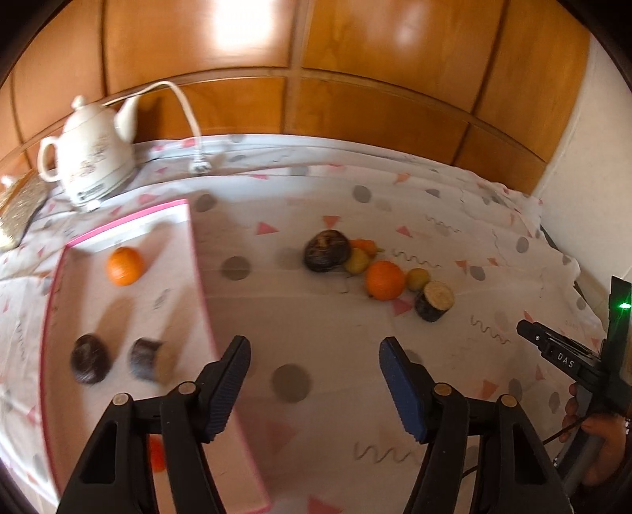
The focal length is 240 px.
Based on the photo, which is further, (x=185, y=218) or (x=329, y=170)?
(x=329, y=170)

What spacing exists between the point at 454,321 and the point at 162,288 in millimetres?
300

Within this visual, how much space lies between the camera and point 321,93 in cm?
34.1

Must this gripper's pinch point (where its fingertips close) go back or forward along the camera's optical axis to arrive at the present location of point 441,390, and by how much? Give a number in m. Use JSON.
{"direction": "back", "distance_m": 0.060}

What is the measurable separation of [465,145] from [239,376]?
60.3 centimetres

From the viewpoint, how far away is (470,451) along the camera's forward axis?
13.7cm

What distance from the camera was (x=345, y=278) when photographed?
242 millimetres

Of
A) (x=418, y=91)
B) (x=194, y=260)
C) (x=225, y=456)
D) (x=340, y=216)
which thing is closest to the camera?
(x=225, y=456)

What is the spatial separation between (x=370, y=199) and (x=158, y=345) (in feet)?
1.05

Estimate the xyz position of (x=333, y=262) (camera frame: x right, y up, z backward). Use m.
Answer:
(0.018, 0.012, -0.222)

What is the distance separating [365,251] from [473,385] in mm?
180

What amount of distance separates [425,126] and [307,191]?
0.31 meters

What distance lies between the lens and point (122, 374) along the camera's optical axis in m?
0.14

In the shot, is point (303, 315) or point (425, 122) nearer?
point (303, 315)

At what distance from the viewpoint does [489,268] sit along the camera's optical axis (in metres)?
0.29

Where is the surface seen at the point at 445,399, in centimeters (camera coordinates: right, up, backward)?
(4.5, -4.2, -6.6)

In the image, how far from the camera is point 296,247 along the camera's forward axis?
25.7cm

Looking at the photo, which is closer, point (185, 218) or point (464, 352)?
point (464, 352)

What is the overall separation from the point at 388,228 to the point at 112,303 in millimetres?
336

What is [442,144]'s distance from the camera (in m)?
0.42

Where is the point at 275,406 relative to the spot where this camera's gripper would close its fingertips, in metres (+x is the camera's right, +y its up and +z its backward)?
(-0.027, -0.060, -0.025)

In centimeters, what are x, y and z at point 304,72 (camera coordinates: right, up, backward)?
(-1.6, 34.6, -30.8)

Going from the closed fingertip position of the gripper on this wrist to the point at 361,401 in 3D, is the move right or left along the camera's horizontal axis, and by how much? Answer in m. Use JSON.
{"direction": "right", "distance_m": 0.036}

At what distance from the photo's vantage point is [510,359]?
201 mm

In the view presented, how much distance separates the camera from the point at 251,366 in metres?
0.17

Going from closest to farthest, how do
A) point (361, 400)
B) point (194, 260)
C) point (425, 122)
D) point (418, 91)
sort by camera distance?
1. point (361, 400)
2. point (194, 260)
3. point (418, 91)
4. point (425, 122)

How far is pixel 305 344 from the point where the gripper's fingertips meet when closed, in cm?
6.5
